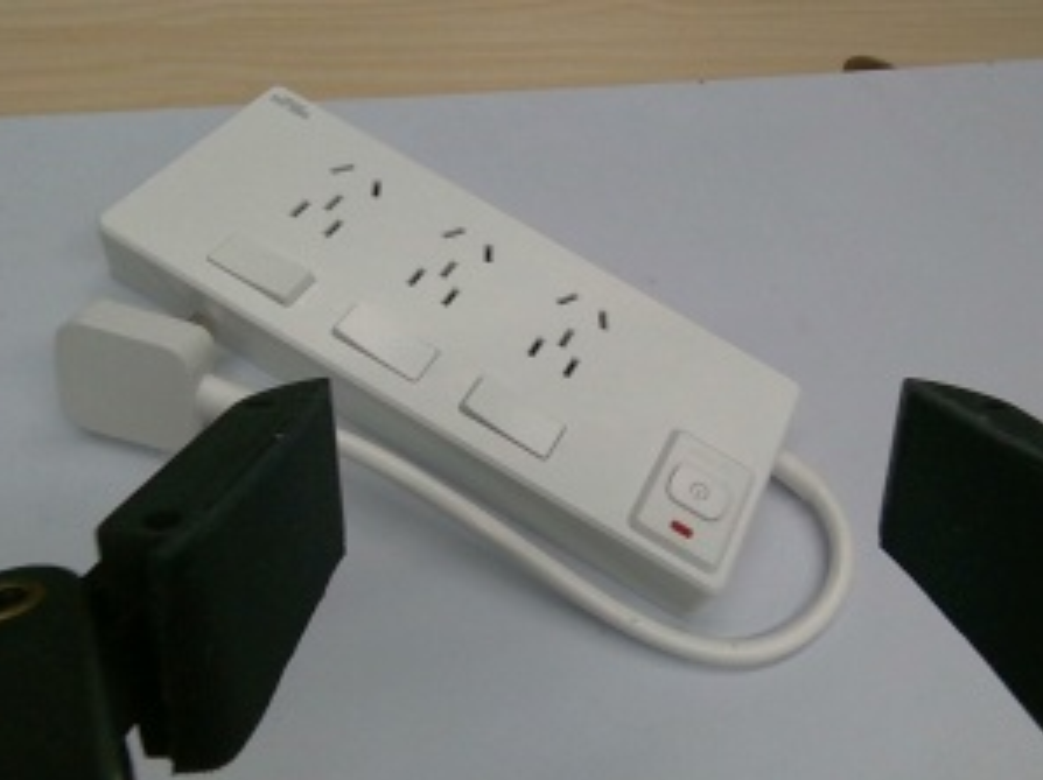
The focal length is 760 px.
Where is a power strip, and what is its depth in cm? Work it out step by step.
Location: (509, 365)
Endpoints: (168, 169), (755, 509)
Size in pixels = sqrt((755 - 168)**2 + (509 - 169)**2) = 678 px
Real size ~ 21.2 cm
Distance from the camera = focal length * real size / size in pixels = 760 * 21.2 / 678 = 23.8 cm
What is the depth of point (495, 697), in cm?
20.8
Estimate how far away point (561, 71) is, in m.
0.382
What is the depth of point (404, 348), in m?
0.226
